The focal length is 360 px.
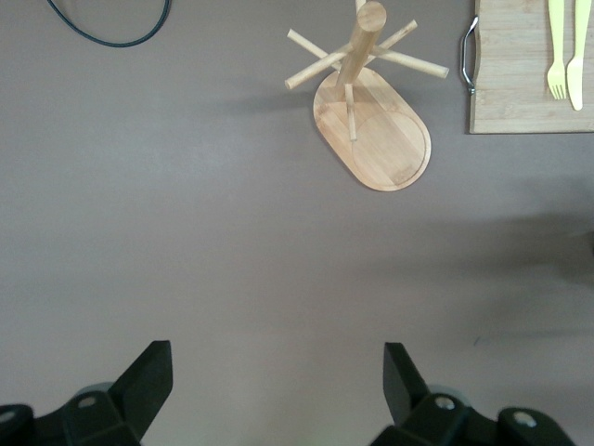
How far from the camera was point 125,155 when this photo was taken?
23.85 inches

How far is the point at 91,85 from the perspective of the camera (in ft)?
1.940

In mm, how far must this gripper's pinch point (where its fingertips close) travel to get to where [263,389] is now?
552

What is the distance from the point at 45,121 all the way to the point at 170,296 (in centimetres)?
36.4

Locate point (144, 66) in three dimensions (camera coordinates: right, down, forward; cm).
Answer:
(-25.5, -26.3, 58.5)

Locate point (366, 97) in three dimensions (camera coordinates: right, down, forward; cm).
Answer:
(10.6, -20.8, 57.4)

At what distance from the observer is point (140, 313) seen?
644 mm

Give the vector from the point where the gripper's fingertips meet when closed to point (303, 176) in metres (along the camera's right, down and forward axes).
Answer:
(0.015, -0.147, 0.439)

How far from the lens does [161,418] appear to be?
672mm

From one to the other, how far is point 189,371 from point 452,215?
1.783ft

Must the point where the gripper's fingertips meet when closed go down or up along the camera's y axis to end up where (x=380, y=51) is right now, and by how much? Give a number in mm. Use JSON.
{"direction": "up", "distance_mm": 238}

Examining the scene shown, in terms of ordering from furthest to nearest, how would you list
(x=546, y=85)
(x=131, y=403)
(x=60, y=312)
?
1. (x=60, y=312)
2. (x=546, y=85)
3. (x=131, y=403)

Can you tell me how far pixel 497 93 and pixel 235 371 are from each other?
646 millimetres

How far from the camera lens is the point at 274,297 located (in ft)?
2.081

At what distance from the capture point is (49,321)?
65.0cm

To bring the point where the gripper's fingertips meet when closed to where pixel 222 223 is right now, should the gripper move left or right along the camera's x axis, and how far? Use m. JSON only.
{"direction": "left", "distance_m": 0.123}

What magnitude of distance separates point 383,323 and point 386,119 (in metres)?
0.349

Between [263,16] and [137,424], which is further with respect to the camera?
[263,16]

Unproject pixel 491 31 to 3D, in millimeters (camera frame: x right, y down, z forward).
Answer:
(296, -303, 551)

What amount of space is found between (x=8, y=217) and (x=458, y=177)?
2.550ft

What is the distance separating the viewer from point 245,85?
0.586m

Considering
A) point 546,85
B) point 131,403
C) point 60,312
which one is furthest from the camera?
point 60,312

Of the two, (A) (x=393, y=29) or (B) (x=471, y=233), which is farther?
(B) (x=471, y=233)

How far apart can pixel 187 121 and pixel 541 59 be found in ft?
1.873

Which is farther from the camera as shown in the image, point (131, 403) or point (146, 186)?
point (146, 186)

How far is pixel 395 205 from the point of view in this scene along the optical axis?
607mm

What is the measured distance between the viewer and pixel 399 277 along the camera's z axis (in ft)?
2.047
